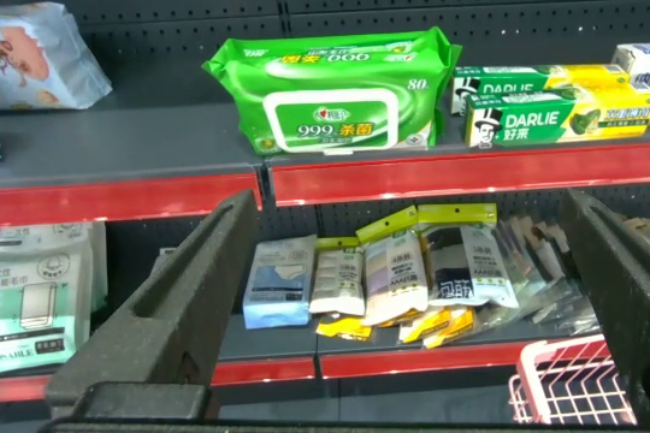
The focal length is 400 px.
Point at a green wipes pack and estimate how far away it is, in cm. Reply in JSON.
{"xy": [335, 89], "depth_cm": 33.1}
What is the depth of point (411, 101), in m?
0.341
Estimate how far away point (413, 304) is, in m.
0.679
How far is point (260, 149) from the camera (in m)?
0.398
